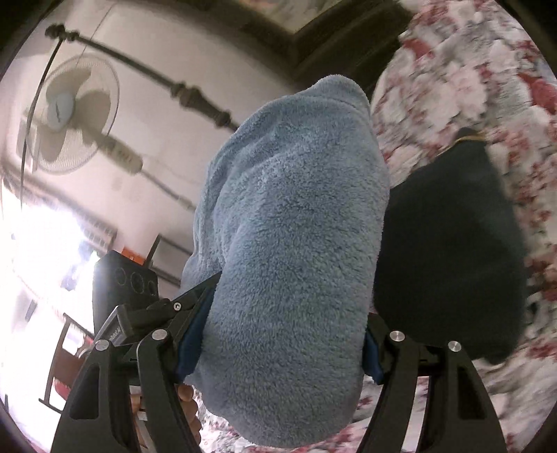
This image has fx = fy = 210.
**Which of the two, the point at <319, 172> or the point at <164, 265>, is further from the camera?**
the point at <164, 265>

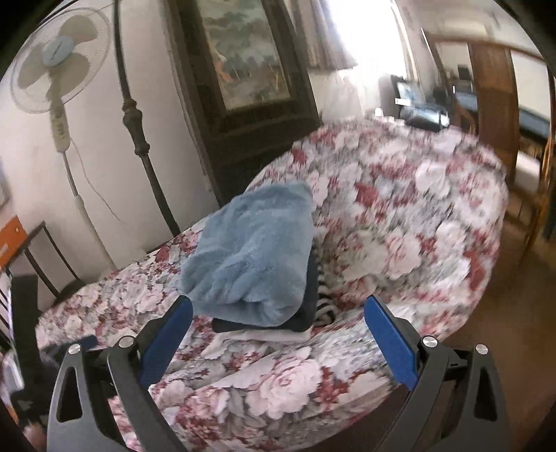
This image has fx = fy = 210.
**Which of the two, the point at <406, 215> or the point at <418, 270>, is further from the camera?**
the point at <406, 215>

